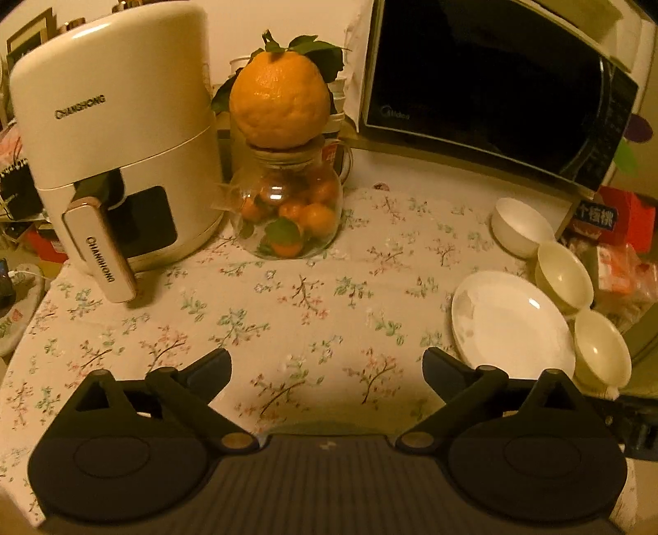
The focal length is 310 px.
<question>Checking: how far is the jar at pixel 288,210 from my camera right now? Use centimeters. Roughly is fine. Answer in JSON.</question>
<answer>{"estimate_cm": 33}</answer>
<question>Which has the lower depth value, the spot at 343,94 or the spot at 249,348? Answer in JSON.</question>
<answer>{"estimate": "spot at 249,348"}</answer>
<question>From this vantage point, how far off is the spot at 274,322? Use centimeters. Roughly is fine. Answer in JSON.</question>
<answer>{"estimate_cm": 29}</answer>
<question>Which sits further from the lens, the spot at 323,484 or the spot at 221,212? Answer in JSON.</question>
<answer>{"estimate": "spot at 221,212"}</answer>
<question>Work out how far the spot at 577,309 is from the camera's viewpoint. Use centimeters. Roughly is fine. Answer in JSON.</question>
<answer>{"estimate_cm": 29}</answer>
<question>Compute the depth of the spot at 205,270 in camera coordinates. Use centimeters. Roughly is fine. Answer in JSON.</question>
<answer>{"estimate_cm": 32}</answer>
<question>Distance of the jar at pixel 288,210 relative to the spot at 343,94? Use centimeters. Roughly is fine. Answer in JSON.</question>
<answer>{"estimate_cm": 18}</answer>
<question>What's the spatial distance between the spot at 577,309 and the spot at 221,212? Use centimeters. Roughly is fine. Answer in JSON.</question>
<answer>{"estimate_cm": 47}</answer>
